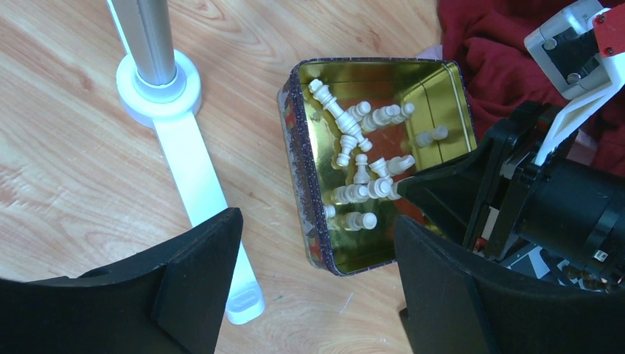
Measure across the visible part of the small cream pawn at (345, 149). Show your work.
Actual size ≈ 2.8 cm
Edge pixels: (340, 165), (350, 135)
Apparent size = √((350 - 340)² + (165 - 135)²) = 32 px
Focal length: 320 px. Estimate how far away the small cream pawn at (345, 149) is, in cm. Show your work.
Depth = focal length × actual size / apparent size = 320 × 2.8 / 32 = 28.0 cm
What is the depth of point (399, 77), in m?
0.32
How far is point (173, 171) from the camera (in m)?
0.23
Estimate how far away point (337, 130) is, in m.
0.31
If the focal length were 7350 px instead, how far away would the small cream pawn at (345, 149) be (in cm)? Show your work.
Depth = focal length × actual size / apparent size = 7350 × 2.8 / 32 = 643.1 cm
